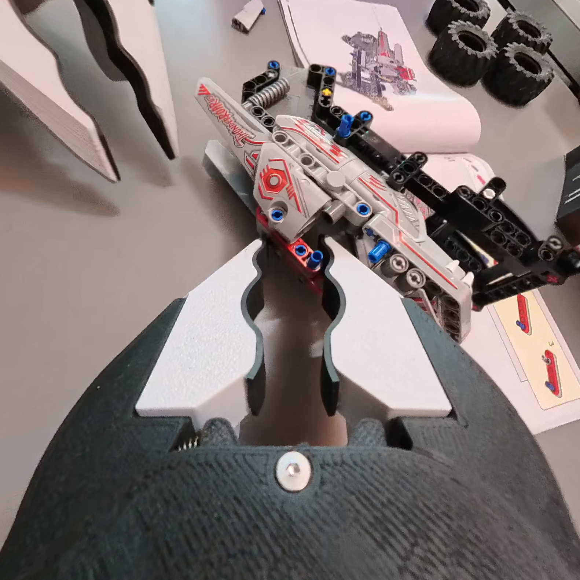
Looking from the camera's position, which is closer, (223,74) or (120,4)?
(120,4)

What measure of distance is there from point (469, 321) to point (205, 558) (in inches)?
4.48

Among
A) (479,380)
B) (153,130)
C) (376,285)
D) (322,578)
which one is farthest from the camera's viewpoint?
(153,130)

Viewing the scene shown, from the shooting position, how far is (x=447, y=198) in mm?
122

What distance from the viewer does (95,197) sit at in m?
0.160

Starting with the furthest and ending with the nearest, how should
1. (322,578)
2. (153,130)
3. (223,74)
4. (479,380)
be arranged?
1. (223,74)
2. (153,130)
3. (479,380)
4. (322,578)

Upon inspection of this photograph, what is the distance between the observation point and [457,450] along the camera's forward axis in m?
0.059

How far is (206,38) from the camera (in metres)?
0.215

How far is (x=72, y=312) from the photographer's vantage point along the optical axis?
0.141 meters

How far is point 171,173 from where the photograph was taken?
0.174 metres

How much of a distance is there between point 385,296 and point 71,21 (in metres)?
0.283

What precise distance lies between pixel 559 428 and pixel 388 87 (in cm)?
25.2

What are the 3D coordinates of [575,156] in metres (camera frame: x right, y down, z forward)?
(0.251, -0.118, 0.247)

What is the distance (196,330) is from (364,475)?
0.174 ft

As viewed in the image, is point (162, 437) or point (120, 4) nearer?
point (162, 437)

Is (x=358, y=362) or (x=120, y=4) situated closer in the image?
(x=358, y=362)

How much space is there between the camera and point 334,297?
0.100 meters

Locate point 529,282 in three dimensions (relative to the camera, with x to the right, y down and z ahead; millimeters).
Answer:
(100, -4, 122)

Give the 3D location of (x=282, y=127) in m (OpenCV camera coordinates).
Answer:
(-0.003, -0.072, 0.124)

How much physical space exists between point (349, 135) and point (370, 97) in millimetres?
105

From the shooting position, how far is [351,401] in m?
0.072

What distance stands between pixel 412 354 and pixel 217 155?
159 millimetres

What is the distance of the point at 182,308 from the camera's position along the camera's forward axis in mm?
91
